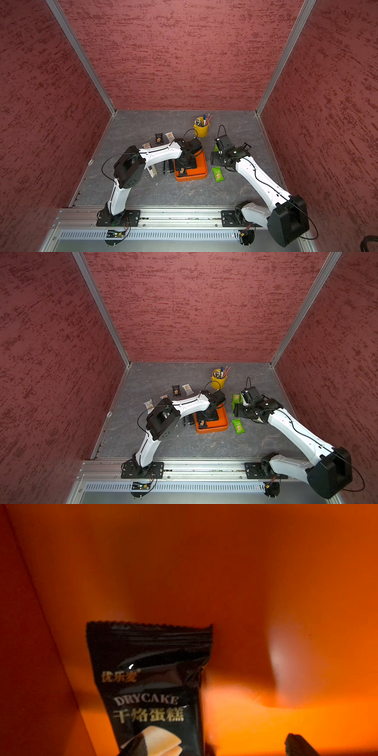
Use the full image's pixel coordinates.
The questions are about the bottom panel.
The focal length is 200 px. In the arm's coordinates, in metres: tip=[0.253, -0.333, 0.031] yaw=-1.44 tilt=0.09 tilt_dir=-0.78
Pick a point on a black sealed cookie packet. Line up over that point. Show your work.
Black sealed cookie packet: at (150, 691)
Going straight down, the gripper lands at: (214, 718)
Error right in the picture ≈ -0.027 m
Error up in the picture ≈ 0.030 m
Picture right, in the arm's axes = (cos(yaw), sin(yaw)) = (cos(-1.44), sin(-1.44)) = (0.130, -0.991)
Picture up, in the arm's axes = (-sin(yaw), cos(yaw)) = (0.991, 0.130)
Move = error right × picture right + error up × picture up = -0.027 × (0.130, -0.991) + 0.030 × (0.991, 0.130) = (0.026, 0.031) m
Target = tip + move = (0.253, -0.333) + (0.026, 0.031) = (0.279, -0.302) m
Length of the move = √(0.026² + 0.031²) = 0.040 m
Lined up before the move (within 0.02 m)? 0.040 ≥ 0.02, so no
